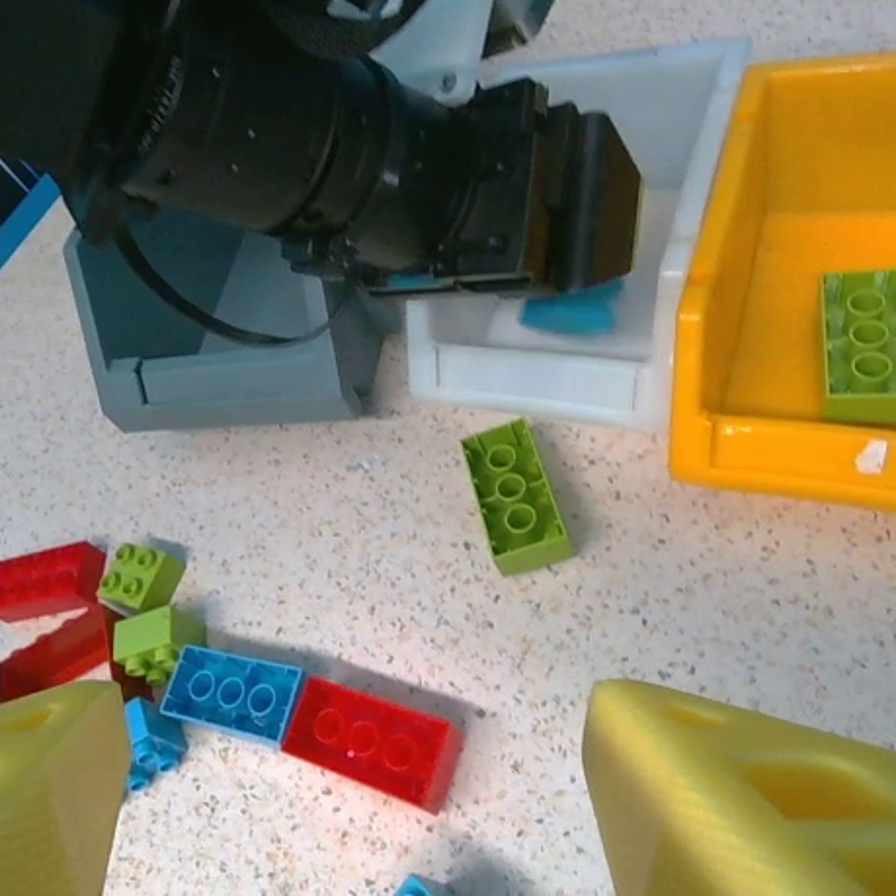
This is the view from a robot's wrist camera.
Is it wrong to say the long green lego at [528, 535] isn't to the left of the green brick at [875, 367]?
Options: no | yes
-> yes
If the green brick at [875, 367] were pushed sideways until it fit snugly against the blue lego at [229, 692], which way would it travel in the photo, right or left?
Options: right | left
-> left
If the hand sits mid-frame, which side of it, left or right, has less room to spare because of the blue lego at [229, 692]?
Options: left | right
-> left
